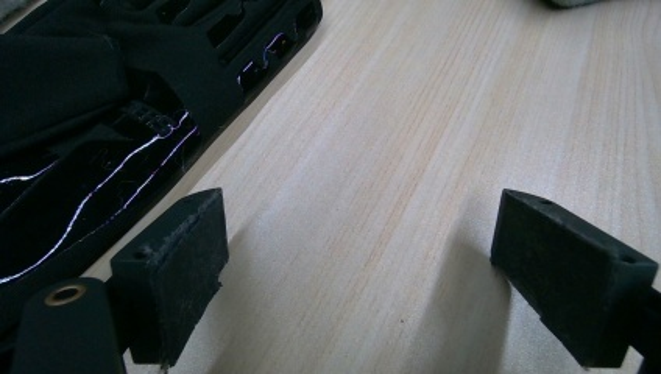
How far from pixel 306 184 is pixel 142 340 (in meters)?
0.068

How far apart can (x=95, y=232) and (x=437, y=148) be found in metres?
0.115

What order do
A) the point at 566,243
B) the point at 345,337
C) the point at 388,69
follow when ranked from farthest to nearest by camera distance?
1. the point at 388,69
2. the point at 345,337
3. the point at 566,243

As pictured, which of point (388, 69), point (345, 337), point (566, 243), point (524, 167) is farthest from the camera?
point (388, 69)

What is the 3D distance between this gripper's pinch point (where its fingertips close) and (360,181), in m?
0.011

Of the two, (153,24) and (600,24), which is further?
(600,24)

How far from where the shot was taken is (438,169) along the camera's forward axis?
0.121m

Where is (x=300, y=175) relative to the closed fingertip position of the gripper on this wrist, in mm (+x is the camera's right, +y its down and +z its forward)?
(-20, -12, 6)

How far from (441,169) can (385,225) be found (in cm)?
3.0

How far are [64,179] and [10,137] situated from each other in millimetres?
25

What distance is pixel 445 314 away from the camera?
0.323 ft

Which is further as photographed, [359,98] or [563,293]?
[359,98]

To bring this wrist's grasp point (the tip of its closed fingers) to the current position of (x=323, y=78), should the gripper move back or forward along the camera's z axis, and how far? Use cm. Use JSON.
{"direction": "forward", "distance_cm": 2.7}

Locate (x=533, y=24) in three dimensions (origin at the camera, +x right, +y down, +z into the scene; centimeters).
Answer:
(9.5, -7.7, 15.7)

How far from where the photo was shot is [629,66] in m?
0.145

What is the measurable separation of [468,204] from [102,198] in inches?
4.61

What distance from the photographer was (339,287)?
10.2cm

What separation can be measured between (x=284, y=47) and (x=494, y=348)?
0.129 m

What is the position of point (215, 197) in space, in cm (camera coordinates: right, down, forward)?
(-2.9, 0.2, 8.5)

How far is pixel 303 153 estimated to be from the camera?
0.405 feet

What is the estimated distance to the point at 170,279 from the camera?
0.064 meters

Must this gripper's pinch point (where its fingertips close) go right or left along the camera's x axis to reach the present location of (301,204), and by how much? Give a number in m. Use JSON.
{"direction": "left", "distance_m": 0.019}

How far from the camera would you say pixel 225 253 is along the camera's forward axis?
101mm

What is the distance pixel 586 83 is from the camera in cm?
14.0

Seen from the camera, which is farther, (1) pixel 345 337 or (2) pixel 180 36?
(2) pixel 180 36

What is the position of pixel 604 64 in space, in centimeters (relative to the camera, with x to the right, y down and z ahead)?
(11.8, -5.3, 14.5)

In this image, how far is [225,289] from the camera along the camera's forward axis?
3.98 inches
